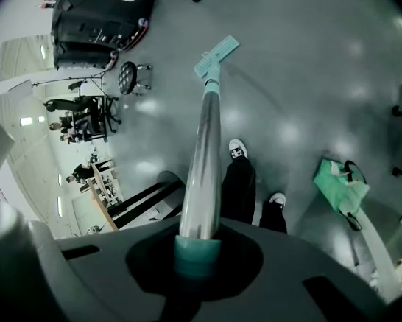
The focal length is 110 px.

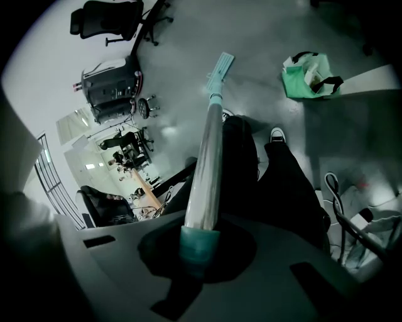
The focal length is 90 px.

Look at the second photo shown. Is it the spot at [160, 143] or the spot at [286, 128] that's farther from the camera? The spot at [160, 143].
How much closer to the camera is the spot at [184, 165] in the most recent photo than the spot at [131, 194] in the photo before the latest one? 747 mm.
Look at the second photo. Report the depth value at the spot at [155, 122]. 1616 mm.
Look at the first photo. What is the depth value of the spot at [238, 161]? 670 mm.
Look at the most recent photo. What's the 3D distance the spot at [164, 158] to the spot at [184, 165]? 763 mm.
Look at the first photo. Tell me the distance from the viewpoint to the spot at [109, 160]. 2668 mm.
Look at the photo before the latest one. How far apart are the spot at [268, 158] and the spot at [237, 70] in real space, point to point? 600 mm.
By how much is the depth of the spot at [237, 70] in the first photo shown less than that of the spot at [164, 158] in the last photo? 1525 mm.
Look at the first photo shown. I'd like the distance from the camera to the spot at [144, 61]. 899 mm.
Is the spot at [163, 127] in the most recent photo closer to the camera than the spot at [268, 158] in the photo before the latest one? No.
